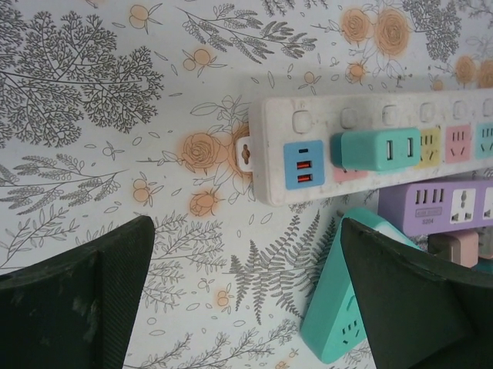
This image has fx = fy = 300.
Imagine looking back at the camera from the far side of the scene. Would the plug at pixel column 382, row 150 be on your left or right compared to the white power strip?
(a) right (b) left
(b)
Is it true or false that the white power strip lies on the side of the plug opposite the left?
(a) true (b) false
(b)
